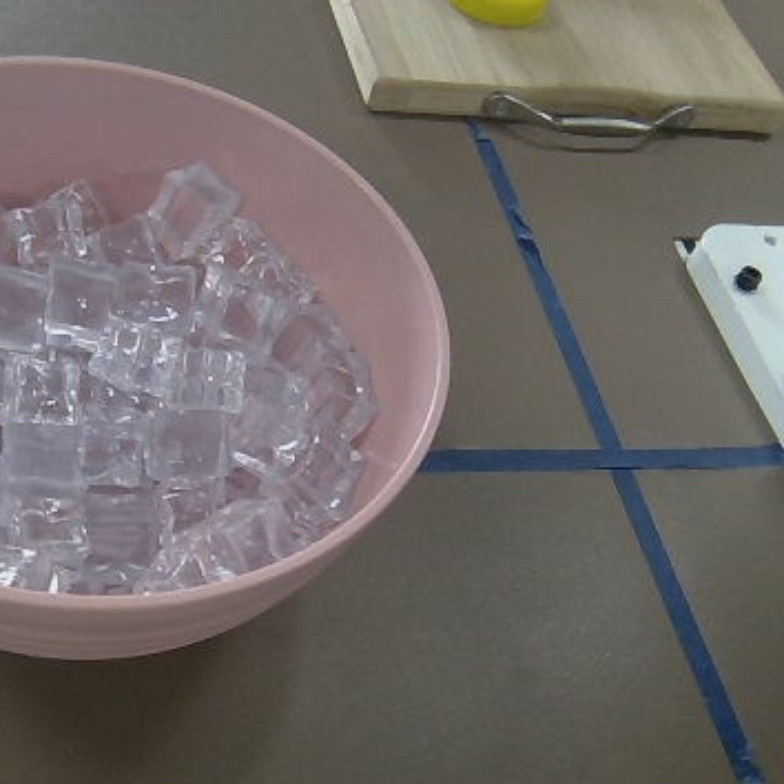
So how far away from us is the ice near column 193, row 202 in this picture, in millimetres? 340 millimetres from the camera.
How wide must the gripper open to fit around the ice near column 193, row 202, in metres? That'd be about 0.03 metres.
